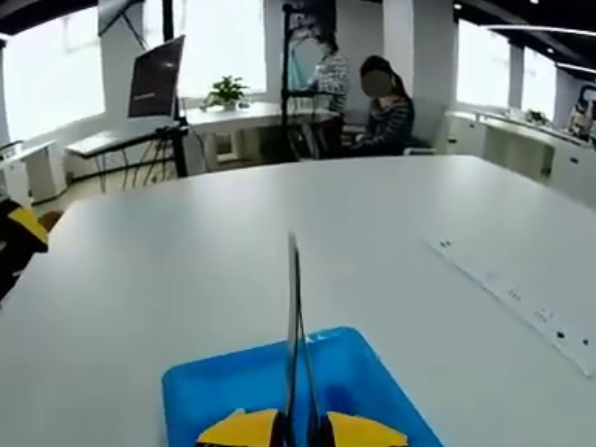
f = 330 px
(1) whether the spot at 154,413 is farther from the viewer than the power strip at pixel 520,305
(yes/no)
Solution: no
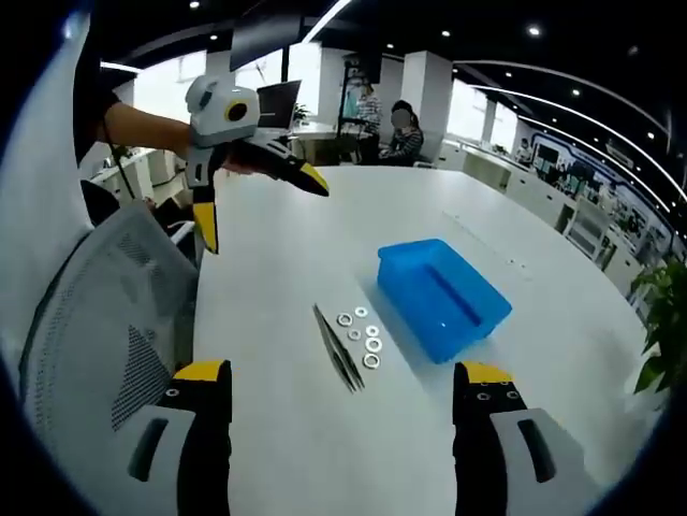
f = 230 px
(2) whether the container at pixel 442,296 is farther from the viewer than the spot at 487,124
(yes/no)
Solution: no
